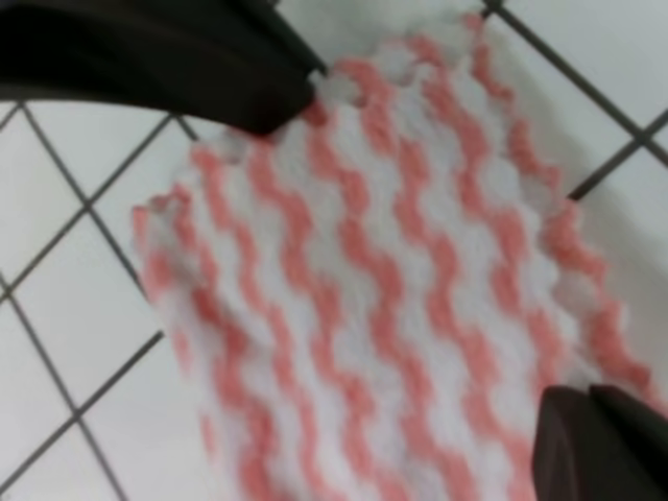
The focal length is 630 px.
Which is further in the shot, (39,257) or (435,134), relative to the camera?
(39,257)

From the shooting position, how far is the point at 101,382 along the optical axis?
0.608ft

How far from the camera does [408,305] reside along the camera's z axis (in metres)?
0.143

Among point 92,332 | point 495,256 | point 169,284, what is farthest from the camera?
point 92,332

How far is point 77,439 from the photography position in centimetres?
18.6

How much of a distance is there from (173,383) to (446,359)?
79 millimetres

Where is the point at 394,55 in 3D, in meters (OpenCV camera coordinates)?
(0.017, -0.052, 0.156)

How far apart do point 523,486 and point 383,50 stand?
4.14 inches

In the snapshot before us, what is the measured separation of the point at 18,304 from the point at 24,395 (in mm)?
28

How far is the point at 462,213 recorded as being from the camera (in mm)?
143

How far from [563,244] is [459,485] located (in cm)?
5.6

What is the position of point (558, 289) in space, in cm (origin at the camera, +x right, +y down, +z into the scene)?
(5.0, 0.4, 13.6)

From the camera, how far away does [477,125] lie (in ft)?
0.480

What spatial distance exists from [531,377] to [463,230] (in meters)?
0.035

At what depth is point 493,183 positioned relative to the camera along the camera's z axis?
0.142 meters

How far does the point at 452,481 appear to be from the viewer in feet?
0.446

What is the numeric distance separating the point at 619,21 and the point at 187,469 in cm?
15.3

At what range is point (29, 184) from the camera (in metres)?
0.204

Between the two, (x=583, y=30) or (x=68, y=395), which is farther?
(x=68, y=395)

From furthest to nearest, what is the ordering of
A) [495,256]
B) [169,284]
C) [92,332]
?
1. [92,332]
2. [169,284]
3. [495,256]

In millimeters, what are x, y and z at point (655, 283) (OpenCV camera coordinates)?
(69, 3, 132)

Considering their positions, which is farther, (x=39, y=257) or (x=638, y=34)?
(x=39, y=257)

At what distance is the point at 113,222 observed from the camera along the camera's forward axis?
7.47 inches
